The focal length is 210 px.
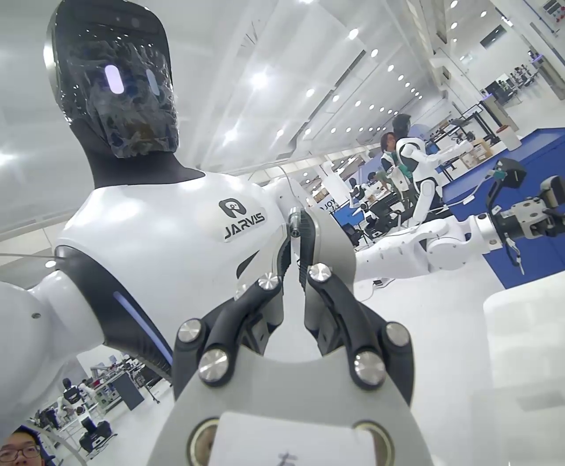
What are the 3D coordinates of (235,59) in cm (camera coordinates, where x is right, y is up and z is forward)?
(-94.9, 296.1, 372.3)

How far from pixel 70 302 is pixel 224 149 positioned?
574.3 centimetres

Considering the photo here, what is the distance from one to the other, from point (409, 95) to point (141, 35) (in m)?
9.675

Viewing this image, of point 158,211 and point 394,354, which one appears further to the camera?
point 158,211

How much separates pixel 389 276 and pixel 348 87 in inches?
282.92

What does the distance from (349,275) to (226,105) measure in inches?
201.88

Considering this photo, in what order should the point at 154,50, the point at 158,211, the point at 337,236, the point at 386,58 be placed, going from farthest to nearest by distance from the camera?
the point at 386,58, the point at 154,50, the point at 158,211, the point at 337,236

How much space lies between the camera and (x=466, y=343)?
124.4 centimetres

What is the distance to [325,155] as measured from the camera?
7.776 metres

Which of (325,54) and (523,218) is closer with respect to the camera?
(523,218)

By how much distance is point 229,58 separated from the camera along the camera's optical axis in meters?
3.616

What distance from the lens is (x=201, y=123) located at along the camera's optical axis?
14.311ft

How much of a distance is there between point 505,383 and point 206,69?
15.503 feet

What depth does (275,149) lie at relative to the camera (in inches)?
266.46

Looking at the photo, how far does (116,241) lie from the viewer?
209 millimetres

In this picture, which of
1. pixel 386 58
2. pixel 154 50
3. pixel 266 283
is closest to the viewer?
pixel 266 283

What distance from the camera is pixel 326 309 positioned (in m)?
0.083

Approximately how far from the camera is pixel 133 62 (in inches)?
10.26

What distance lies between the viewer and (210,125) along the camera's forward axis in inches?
179.53

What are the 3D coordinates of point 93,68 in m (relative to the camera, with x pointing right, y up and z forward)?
(-0.244, 0.192, 0.236)

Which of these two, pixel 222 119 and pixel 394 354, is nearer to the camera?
pixel 394 354

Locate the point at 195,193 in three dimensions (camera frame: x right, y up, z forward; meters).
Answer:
(-0.121, 0.038, 0.276)

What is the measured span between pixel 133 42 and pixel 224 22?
4115 millimetres
